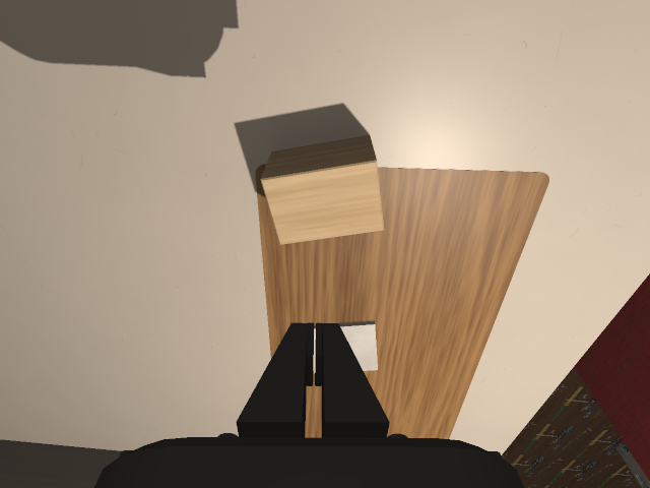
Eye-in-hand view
Q: How far must the end effector move forward until its tips are level with the block at <324, 190> in cm?
A: 10.2 cm
Q: How far are the fingers' ends from the point at <244, 34> in cm?
A: 17.5 cm
Q: What's the remaining forward stroke to the point at <441, 428> in cm?
A: 15.0 cm
